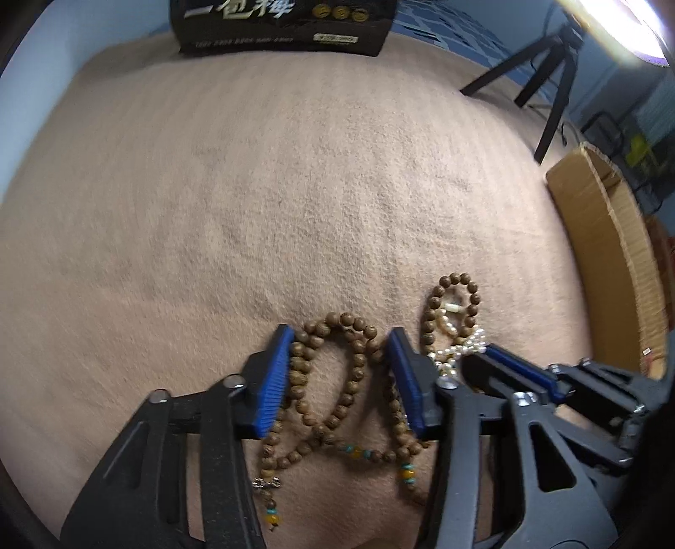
Prompt: Could you estimate how far point (521, 275) is from the camera in inches? Digits only.
Response: 5.9

Prompt: How far is point (422, 134) from point (135, 247) in inches? Digits only.
Response: 8.4

Prompt: Which of the two, point (339, 401) or point (422, 134), is further from the camera?
Response: point (422, 134)

